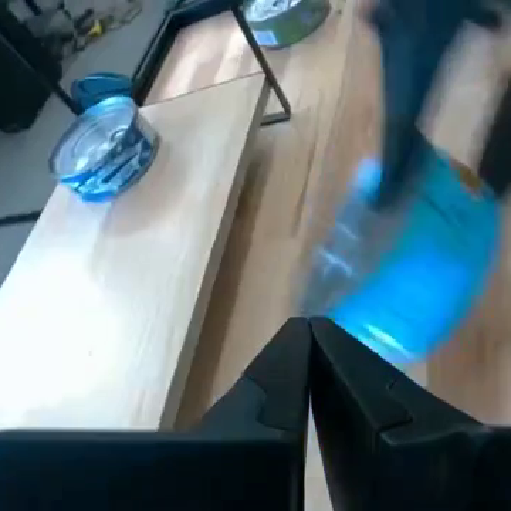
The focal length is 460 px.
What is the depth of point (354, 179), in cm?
31.8
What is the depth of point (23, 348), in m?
0.305
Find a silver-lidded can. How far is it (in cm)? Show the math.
Position in the image: (104, 151)
Edges: (62, 182), (144, 121)
Size in the image = sqrt((144 - 62)^2 + (182 - 121)^2) = 102 px
True size: about 7.7 cm
Depth = focal length * true size / size in the image = 460 * 7.7 / 102 = 34.7 cm
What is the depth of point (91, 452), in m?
0.035
